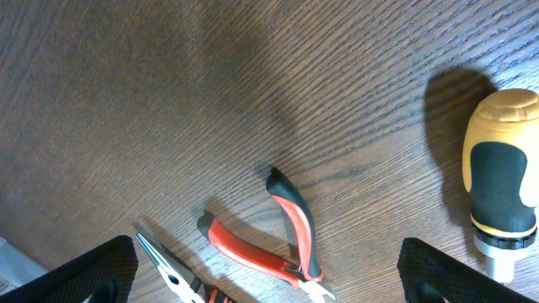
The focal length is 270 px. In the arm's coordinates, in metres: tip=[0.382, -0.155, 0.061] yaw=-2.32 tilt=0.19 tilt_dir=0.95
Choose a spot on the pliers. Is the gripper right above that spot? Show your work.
Pliers: at (304, 276)
Spot straight below the gripper: (289, 159)
Error right in the image ~ 0.013 m
Error up in the image ~ -0.080 m
Image right, in the arm's axes = (cos(yaw), sin(yaw)) = (cos(-2.32), sin(-2.32)) = (-0.681, -0.732)
Image up, in the arm's axes = (-sin(yaw), cos(yaw)) = (0.732, -0.681)
Move = error right * image right + error up * image up = 0.013 * (-0.681, -0.732) + (-0.080) * (0.732, -0.681) = (-0.067, 0.045) m
Target = tip + move = (0.382, -0.155) + (-0.067, 0.045) = (0.315, -0.110) m
Length of the move = sqrt((-0.067)**2 + 0.045**2) = 0.081 m
Lined up (within 0.02 m)? 0.081 >= 0.02, so no
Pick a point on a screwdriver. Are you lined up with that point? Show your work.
Screwdriver: at (500, 151)
Spot straight below the gripper: (289, 159)
Error right in the image ~ 0.085 m
Error up in the image ~ 0.026 m
Image right, in the arm's axes = (cos(yaw), sin(yaw)) = (cos(-2.32), sin(-2.32)) = (-0.681, -0.732)
Image up, in the arm's axes = (-sin(yaw), cos(yaw)) = (0.732, -0.681)
Move = error right * image right + error up * image up = 0.085 * (-0.681, -0.732) + 0.026 * (0.732, -0.681) = (-0.039, -0.080) m
Target = tip + move = (0.382, -0.155) + (-0.039, -0.080) = (0.343, -0.235) m
Length of the move = sqrt((-0.039)**2 + (-0.080)**2) = 0.089 m
Lined up (within 0.02 m)? 0.089 >= 0.02, so no
